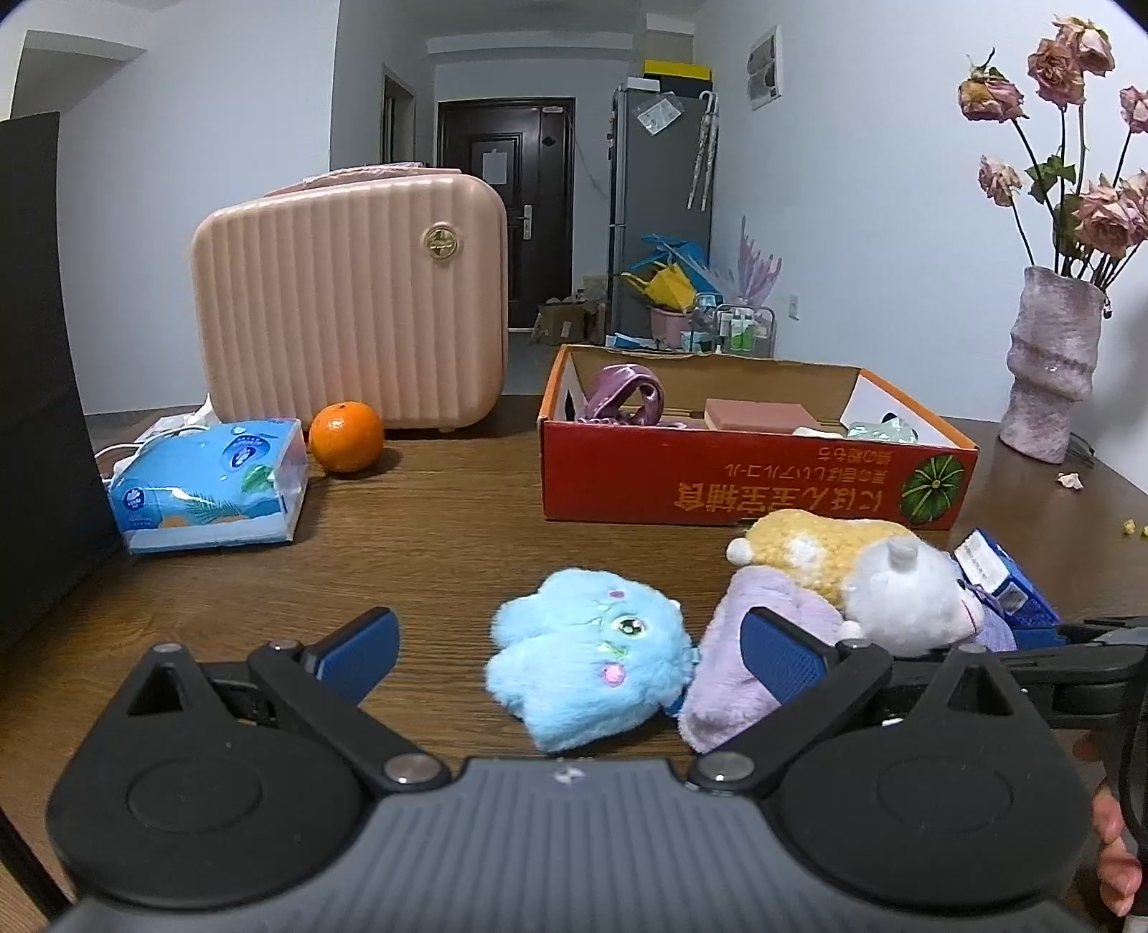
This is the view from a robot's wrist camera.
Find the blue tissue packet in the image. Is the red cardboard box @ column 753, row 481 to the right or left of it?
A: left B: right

B

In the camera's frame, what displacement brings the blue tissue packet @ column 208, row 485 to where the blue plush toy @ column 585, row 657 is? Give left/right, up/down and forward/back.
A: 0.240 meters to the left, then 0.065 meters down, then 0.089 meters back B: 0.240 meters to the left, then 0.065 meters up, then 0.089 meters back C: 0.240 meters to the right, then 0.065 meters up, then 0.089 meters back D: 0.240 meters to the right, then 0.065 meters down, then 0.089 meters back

D

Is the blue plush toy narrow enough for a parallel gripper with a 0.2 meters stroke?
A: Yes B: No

A

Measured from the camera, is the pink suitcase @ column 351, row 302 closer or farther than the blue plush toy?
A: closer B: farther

B

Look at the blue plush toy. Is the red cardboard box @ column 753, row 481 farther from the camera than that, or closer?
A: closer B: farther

B

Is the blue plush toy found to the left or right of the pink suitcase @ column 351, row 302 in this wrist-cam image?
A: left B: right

B

